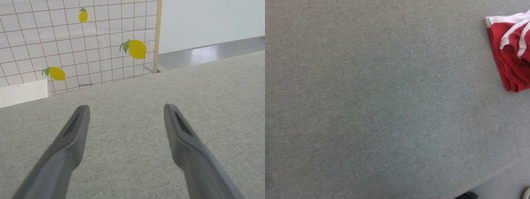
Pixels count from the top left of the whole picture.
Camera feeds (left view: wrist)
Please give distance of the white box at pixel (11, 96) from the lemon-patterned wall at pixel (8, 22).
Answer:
It comes to 234 millimetres.
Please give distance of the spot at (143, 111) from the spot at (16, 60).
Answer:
It comes to 596 millimetres.
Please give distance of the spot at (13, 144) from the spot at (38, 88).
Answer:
It comes to 530 millimetres.
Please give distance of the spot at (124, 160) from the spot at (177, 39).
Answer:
It comes to 998 millimetres.
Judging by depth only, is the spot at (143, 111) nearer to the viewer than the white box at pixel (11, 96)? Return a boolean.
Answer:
true
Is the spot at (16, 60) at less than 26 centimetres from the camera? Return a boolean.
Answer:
false
